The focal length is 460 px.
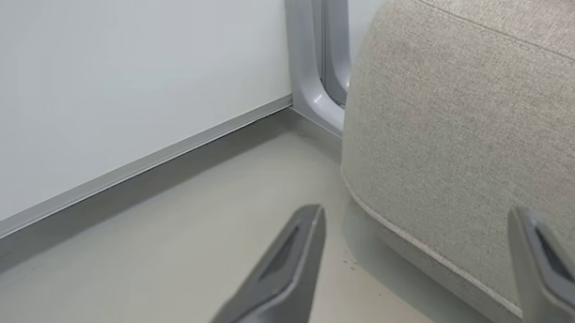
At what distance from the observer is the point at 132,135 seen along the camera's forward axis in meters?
0.643

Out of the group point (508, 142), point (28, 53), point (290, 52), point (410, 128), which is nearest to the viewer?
point (508, 142)

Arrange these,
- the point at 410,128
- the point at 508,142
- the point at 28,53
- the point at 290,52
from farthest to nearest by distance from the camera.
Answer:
1. the point at 290,52
2. the point at 28,53
3. the point at 410,128
4. the point at 508,142

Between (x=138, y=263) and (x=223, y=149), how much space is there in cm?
24.9

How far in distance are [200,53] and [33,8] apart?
0.184 m

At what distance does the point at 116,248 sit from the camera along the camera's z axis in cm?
64.6

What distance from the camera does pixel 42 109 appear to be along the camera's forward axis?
1.852 feet

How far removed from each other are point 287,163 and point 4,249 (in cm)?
39.0

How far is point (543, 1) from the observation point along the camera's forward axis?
0.334m

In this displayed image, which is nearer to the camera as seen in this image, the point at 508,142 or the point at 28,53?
the point at 508,142

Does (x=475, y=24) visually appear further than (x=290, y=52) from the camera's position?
No

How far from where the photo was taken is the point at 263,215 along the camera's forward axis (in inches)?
26.78

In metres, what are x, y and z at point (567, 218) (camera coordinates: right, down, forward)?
(0.206, 0.039, 0.301)

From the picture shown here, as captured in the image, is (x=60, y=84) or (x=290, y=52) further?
(x=290, y=52)

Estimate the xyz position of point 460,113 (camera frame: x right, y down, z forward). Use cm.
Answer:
(13.7, -4.1, 35.5)

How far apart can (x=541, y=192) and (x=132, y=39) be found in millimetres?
477

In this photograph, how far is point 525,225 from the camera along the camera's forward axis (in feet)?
0.308

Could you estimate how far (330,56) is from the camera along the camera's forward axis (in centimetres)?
75.3

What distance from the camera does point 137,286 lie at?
0.593m

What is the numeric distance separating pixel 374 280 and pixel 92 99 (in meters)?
0.392

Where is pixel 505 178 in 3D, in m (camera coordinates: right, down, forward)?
(0.169, 0.011, 0.336)

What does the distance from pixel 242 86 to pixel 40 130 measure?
25.7 centimetres

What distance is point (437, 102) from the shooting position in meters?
0.372
